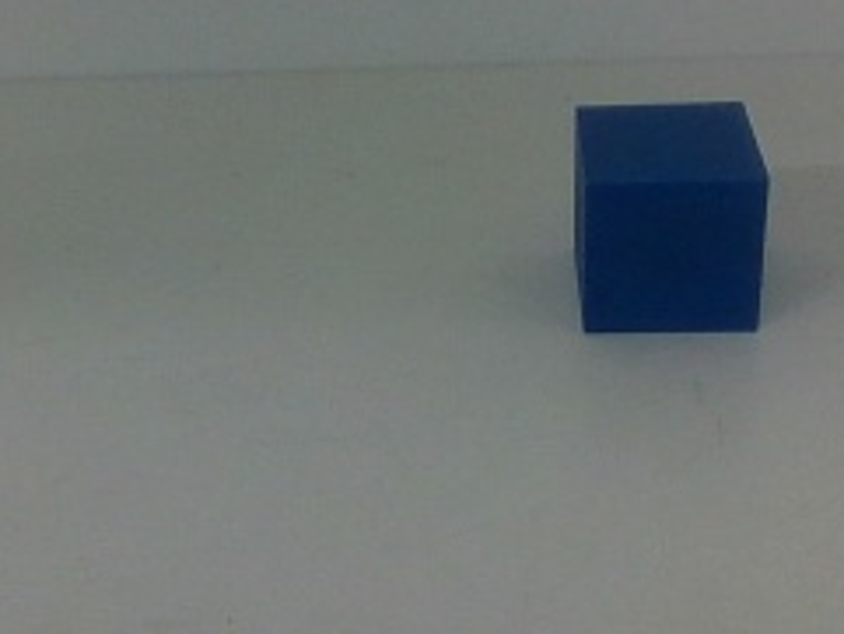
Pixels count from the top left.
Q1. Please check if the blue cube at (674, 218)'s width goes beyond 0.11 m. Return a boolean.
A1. false

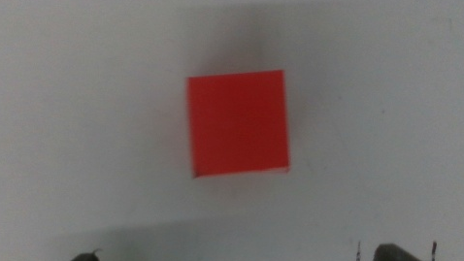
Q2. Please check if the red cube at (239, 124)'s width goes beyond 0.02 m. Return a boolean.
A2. true

